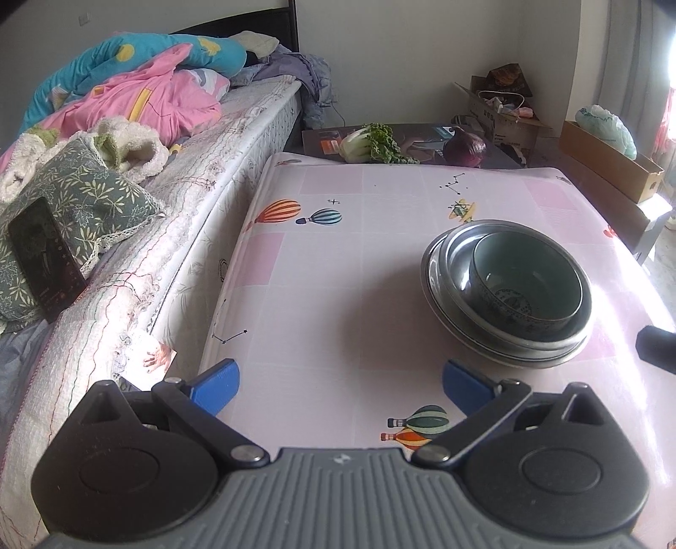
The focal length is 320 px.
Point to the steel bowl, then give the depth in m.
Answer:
(456, 262), 0.285 m

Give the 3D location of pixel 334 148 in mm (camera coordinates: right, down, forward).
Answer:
(-15, -354, 742)

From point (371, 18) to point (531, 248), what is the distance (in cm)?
176.9

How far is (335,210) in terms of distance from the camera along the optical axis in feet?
1.490

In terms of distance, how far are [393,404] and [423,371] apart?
4.2cm

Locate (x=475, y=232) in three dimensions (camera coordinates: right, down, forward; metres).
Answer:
(0.143, -0.060, 0.310)

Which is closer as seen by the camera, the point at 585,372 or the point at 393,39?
the point at 585,372

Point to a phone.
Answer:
(42, 258)

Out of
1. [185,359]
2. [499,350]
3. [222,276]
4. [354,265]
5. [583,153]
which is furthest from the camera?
[583,153]

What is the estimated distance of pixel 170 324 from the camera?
1.235 ft

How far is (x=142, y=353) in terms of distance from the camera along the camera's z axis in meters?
0.281

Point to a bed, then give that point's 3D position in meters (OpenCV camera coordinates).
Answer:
(190,169), at (-0.261, -0.207, 0.477)

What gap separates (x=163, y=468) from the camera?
0.050 meters

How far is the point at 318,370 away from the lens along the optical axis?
278 millimetres

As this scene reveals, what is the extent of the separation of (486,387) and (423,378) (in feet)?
0.571

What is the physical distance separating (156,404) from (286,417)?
18.5cm

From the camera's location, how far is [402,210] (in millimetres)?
445

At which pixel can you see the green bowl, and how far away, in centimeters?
[528, 287], 29.0 centimeters

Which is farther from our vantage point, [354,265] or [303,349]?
[354,265]

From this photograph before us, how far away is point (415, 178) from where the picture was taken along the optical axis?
512mm

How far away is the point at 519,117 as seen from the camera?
1.267 metres
